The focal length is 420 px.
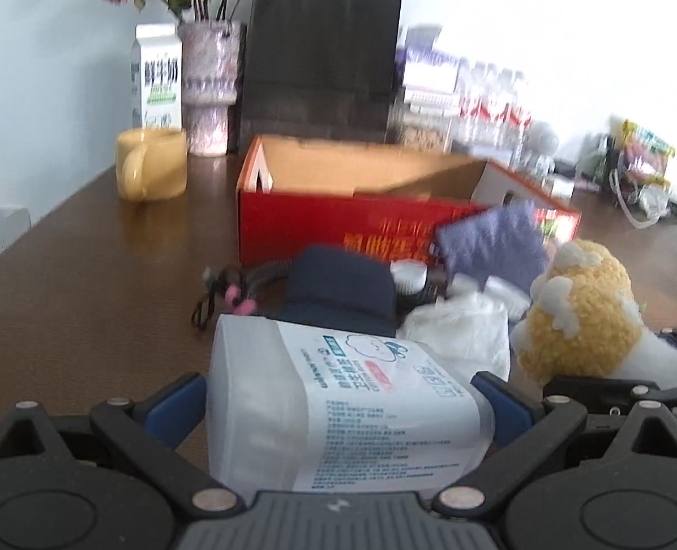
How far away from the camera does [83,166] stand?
0.796 metres

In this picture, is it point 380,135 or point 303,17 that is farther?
point 380,135

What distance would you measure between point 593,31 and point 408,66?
52.9 centimetres

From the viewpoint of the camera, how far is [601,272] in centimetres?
18.5

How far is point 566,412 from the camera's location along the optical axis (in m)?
0.087

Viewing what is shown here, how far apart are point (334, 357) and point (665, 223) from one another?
956 mm

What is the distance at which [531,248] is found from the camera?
343 millimetres

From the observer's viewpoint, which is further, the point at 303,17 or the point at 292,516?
the point at 303,17

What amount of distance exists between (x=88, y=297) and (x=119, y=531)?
0.307m

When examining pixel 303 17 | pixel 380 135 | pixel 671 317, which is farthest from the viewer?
pixel 380 135

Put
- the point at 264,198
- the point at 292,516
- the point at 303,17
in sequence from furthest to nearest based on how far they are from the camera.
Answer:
the point at 303,17
the point at 264,198
the point at 292,516

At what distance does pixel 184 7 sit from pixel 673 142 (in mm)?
1234

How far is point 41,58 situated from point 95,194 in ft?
1.683

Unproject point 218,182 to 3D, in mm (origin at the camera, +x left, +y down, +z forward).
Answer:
(172, -133, 583)

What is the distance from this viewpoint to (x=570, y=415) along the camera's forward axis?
0.085m

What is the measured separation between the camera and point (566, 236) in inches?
15.18

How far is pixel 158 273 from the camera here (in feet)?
1.135

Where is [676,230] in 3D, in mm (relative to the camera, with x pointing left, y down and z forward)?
(-727, -96, 693)

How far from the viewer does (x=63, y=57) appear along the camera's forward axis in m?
0.677

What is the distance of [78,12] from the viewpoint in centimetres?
63.5

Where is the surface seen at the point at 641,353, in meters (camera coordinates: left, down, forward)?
(-0.136, 0.036, 0.152)

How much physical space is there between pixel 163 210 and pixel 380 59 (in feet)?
1.454

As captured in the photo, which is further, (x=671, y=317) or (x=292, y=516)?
(x=671, y=317)
